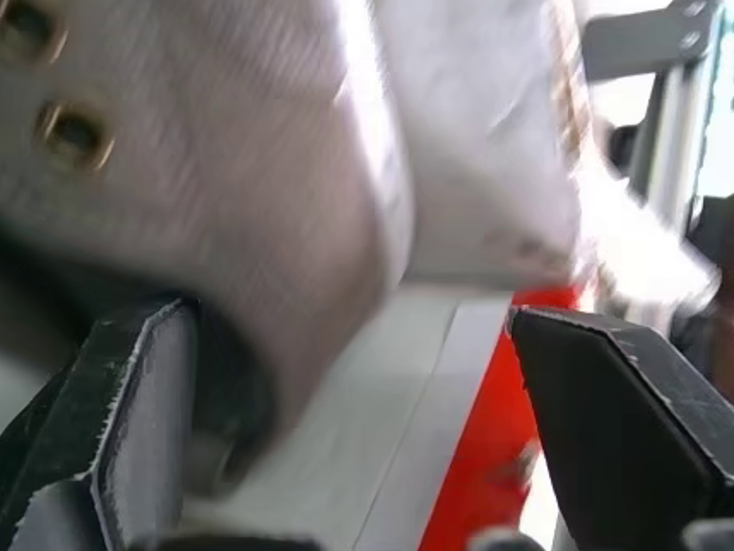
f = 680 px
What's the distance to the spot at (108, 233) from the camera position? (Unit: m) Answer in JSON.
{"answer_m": 0.081}
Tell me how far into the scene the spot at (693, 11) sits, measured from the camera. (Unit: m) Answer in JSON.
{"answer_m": 0.381}
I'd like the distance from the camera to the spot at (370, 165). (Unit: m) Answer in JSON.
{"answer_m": 0.101}
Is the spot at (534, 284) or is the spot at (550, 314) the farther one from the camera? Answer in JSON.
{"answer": "spot at (534, 284)"}
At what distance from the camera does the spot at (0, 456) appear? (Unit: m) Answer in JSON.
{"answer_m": 0.061}
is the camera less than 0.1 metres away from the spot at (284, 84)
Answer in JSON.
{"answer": true}
